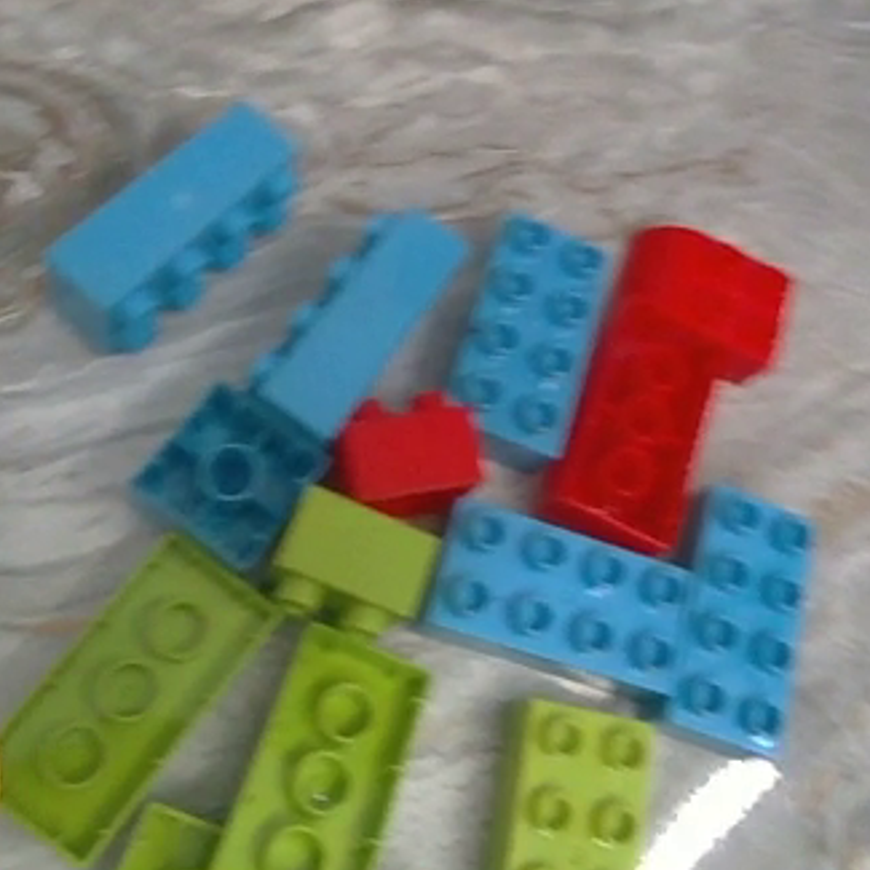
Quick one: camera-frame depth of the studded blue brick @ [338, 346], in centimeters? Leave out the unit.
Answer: 24.4
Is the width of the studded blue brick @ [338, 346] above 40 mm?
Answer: Nope.
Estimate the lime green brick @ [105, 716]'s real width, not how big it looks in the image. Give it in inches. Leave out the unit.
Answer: 1.2
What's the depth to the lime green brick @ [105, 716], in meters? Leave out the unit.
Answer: 0.219
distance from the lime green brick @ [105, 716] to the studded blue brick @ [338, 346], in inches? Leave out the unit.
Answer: 3.7
